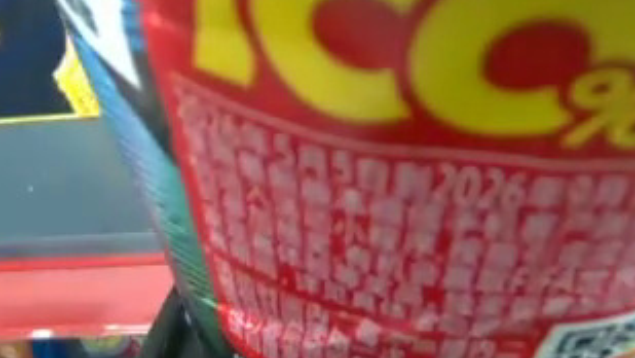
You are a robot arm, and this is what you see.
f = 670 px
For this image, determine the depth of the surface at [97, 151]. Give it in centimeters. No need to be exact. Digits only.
33
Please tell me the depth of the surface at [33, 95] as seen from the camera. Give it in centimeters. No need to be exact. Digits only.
35
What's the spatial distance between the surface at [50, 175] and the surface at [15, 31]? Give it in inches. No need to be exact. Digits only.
3
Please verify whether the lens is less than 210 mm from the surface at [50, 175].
No.
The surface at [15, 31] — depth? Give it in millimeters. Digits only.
326
